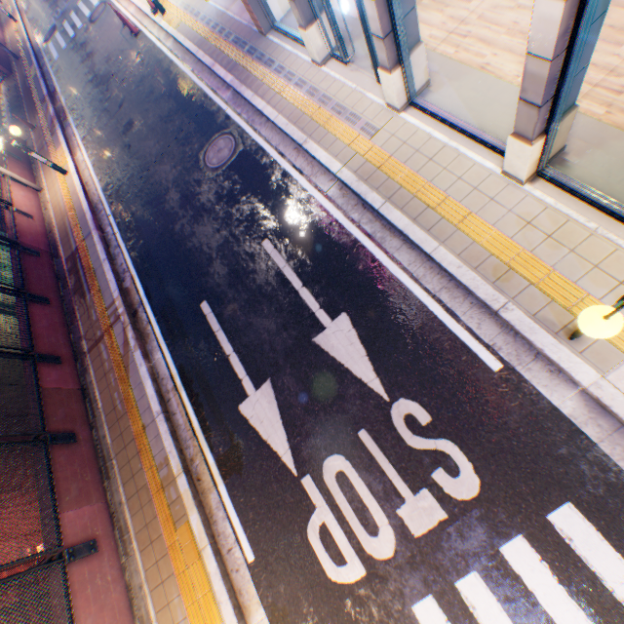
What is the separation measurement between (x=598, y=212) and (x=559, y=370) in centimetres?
228

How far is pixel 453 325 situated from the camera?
4.98m

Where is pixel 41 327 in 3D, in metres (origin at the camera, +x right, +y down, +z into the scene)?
(-7.47, 0.42, 8.62)

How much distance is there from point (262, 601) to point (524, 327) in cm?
595

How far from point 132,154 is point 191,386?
908 centimetres

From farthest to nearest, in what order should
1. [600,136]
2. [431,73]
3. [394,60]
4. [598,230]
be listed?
[431,73] → [394,60] → [600,136] → [598,230]

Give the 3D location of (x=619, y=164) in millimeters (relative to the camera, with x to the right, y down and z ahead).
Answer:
(4344, -2086, 4406)

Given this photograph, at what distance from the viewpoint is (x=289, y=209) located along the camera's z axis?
7152 millimetres

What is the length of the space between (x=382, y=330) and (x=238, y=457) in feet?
12.1

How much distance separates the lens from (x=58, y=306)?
9602 millimetres

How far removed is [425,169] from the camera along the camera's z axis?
18.7ft

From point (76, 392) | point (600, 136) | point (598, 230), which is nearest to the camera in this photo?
point (598, 230)

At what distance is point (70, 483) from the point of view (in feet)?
21.4

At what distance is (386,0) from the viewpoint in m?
4.64

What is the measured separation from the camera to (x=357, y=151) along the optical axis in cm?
646

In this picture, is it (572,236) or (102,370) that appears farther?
(102,370)

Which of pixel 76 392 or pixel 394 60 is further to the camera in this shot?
pixel 76 392

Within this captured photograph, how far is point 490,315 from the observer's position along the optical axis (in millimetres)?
4770

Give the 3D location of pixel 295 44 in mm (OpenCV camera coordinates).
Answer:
(-429, -7144, 8328)

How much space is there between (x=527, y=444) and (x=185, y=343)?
22.4 ft

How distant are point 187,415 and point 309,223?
497cm

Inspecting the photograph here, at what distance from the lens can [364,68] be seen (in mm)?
7023

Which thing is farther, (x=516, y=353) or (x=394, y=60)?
(x=394, y=60)
